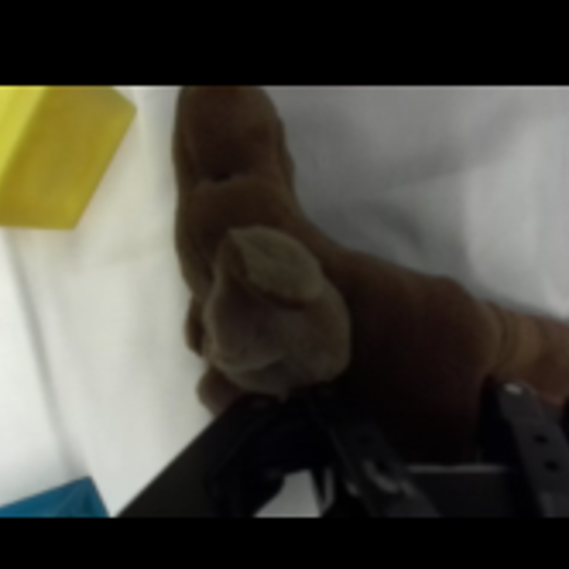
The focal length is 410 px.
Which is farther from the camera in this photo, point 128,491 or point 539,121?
point 128,491

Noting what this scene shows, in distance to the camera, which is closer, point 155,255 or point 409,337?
point 409,337

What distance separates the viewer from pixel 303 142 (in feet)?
0.55

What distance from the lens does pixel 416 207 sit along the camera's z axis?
167mm

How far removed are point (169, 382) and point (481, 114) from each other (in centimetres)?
16.9

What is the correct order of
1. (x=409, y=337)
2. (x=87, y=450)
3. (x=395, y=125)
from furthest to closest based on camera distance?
(x=87, y=450) → (x=395, y=125) → (x=409, y=337)

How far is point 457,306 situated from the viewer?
0.12 metres

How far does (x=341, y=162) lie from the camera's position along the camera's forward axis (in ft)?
0.55

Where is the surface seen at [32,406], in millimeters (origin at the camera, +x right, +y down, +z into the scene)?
(-106, 52, 183)

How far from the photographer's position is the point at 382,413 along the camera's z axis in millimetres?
120

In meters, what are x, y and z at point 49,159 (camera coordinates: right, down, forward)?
(-0.074, -0.040, 0.142)

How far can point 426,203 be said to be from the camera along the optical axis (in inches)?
6.56

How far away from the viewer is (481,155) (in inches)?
6.45

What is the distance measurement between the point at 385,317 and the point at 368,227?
5.7 centimetres

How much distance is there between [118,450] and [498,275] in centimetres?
18.0

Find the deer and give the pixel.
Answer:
(334, 303)

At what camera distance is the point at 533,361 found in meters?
0.13

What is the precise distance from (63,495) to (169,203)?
0.13 meters

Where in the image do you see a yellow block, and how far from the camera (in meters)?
[32, 149], 0.133 meters
